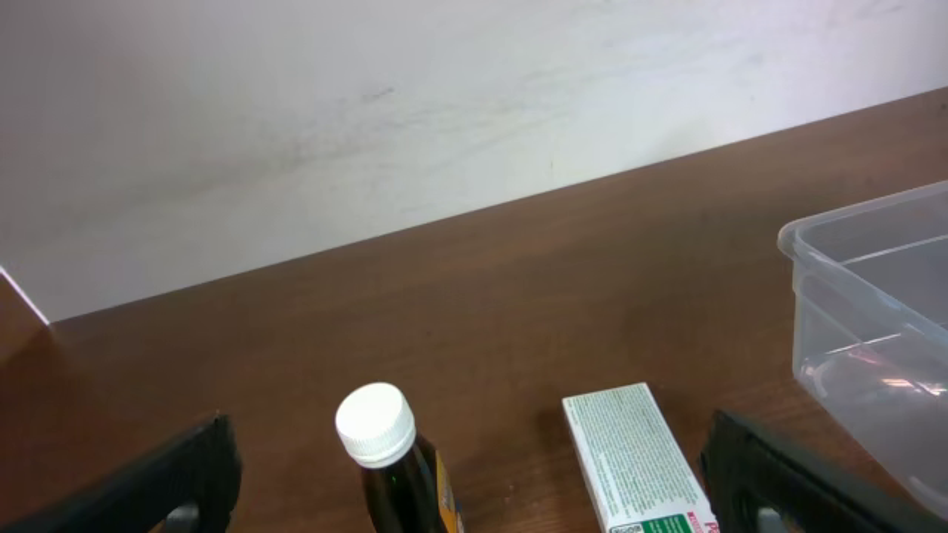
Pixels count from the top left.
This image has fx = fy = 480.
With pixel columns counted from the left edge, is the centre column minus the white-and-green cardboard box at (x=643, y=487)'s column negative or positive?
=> negative
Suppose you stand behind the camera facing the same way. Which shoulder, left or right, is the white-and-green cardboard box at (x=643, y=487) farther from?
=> left
